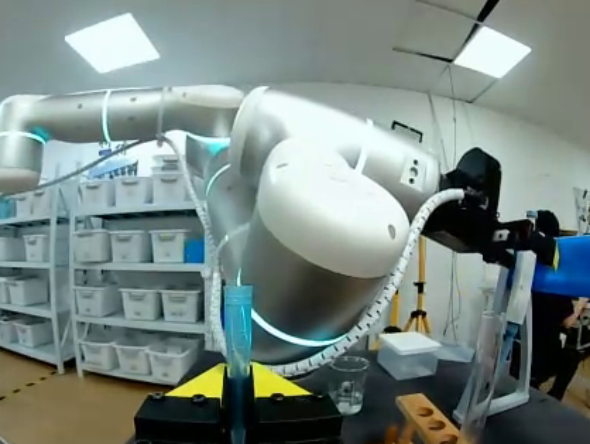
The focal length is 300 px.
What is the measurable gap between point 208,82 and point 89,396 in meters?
2.81

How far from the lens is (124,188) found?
194.6 cm

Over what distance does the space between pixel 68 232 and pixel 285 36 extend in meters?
2.47

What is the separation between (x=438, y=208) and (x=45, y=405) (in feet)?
7.43

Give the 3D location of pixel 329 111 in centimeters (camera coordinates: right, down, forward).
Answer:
(3.3, -9.8, 25.2)

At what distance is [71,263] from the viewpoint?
5.837 ft

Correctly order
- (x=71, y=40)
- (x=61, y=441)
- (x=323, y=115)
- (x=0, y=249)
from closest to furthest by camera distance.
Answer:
(x=323, y=115) → (x=61, y=441) → (x=71, y=40) → (x=0, y=249)

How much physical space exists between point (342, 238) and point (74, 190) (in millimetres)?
2537

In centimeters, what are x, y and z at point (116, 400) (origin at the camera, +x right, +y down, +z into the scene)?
(-116.1, 118.6, 146.0)

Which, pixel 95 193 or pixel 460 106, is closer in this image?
pixel 95 193

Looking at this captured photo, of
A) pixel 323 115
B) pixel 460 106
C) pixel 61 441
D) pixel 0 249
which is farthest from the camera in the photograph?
pixel 460 106

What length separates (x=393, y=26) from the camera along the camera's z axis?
5.856 feet

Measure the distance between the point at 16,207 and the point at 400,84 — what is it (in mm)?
3981

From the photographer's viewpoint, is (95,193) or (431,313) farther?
(431,313)

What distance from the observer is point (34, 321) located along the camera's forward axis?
6.316 ft

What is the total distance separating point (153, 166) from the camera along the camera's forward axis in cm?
200.3

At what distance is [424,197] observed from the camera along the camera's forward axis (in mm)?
244

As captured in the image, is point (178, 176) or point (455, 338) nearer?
point (178, 176)

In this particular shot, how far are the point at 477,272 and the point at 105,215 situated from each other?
3.37 m

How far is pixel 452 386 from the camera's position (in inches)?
17.75

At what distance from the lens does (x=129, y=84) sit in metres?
2.27

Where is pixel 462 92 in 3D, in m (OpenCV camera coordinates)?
(1.794, -1.375, 2.555)

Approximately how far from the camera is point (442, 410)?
36.8cm
